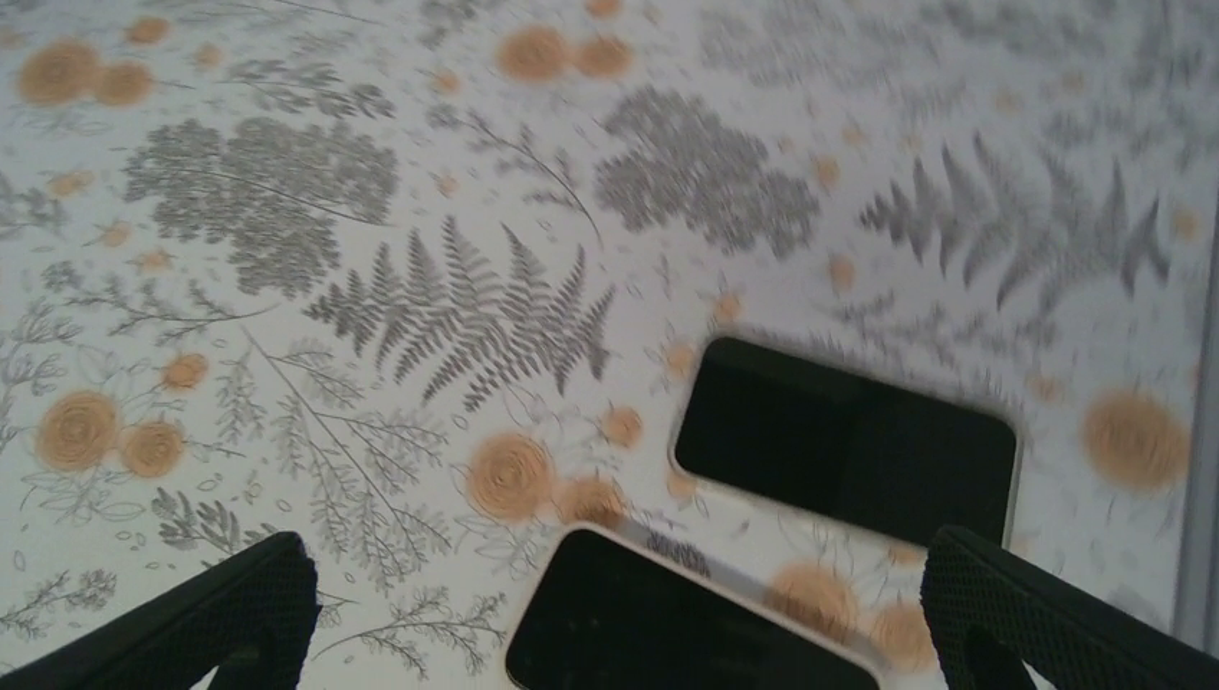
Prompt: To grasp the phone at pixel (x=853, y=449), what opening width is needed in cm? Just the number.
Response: 6.8

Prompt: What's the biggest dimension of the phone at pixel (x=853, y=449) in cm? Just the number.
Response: 14.8

